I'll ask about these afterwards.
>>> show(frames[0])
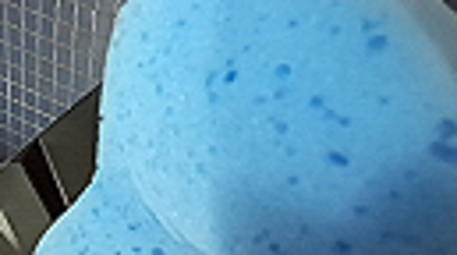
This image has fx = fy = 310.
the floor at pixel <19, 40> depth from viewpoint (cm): 72
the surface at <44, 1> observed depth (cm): 66
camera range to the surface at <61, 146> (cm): 49
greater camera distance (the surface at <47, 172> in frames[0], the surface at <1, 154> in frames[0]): surface at <1, 154> in frames[0]
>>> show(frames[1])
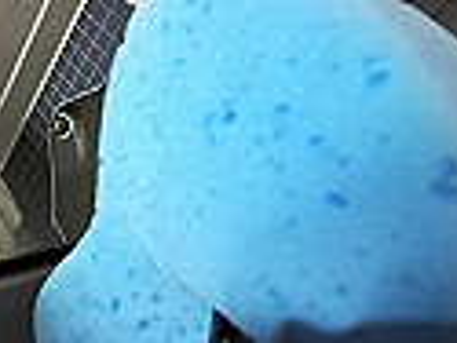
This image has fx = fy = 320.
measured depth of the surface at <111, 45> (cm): 91
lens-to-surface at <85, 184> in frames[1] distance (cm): 61
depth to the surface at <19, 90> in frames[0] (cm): 79
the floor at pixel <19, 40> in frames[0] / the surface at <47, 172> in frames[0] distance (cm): 42
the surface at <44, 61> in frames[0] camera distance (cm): 72
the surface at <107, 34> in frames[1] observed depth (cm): 92
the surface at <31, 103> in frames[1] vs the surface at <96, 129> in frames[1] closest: surface at <96, 129> in frames[1]
